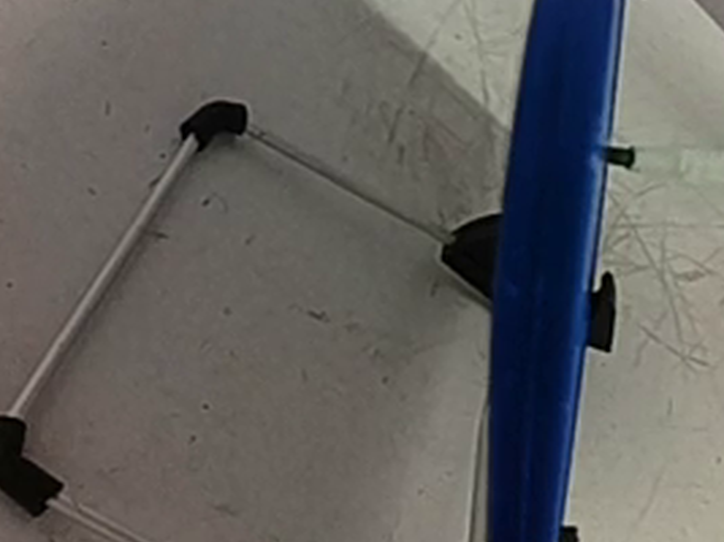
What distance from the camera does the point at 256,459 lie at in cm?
26.0

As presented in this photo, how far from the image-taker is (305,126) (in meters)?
0.341

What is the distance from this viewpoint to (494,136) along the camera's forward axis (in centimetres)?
40.2

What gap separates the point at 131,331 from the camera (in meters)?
0.259

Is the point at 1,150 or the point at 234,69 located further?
the point at 234,69

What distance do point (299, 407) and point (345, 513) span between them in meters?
0.034

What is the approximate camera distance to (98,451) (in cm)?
23.6

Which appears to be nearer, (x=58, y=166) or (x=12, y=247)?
(x=12, y=247)

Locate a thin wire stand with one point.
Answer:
[93, 291]

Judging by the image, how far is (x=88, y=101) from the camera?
0.954ft

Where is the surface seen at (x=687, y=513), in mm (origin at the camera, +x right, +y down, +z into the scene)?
(123, 98, 339)

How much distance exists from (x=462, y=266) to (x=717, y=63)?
350 mm

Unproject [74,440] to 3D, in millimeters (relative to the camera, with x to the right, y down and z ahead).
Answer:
(-75, 45, 233)

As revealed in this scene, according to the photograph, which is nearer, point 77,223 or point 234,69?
point 77,223

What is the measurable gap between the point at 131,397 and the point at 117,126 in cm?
9.3

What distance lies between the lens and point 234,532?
0.802ft

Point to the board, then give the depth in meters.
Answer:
[576, 109], 0.061 meters

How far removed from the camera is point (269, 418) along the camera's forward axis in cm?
27.0

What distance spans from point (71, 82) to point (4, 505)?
140mm
